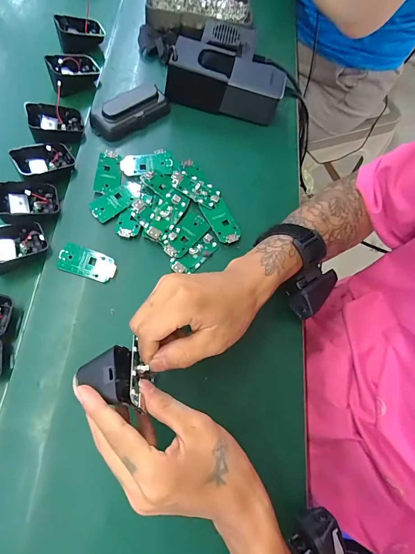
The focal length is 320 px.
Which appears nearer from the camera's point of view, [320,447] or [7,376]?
[7,376]

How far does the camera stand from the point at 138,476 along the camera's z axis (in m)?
0.200

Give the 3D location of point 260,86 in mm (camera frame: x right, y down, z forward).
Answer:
(66, -247, 428)

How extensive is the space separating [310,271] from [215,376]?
148 mm

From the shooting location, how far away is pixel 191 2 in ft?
1.730

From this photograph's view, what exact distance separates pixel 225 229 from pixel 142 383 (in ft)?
0.696

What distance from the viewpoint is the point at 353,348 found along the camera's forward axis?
1.342 feet

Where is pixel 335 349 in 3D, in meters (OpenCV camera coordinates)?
(0.153, 0.089, 0.413)

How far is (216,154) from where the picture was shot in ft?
1.444

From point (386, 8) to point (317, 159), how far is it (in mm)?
361

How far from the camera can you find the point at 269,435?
12.93 inches

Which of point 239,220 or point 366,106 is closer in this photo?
point 239,220

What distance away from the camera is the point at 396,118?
87.8cm

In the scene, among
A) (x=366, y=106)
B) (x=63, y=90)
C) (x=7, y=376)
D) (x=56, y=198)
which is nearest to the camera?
(x=7, y=376)

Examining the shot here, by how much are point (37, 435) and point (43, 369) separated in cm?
5.9

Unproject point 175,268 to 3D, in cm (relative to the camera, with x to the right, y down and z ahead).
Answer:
(-3.9, -1.0, 36.5)

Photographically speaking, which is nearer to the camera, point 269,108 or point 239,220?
point 239,220

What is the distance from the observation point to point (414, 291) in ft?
1.221

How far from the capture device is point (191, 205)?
39.6 cm

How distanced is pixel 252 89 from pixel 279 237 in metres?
0.223

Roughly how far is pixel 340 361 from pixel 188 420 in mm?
238

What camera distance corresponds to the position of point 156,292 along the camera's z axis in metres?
0.269

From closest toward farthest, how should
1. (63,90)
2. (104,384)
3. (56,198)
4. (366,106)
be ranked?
(104,384) < (56,198) < (63,90) < (366,106)
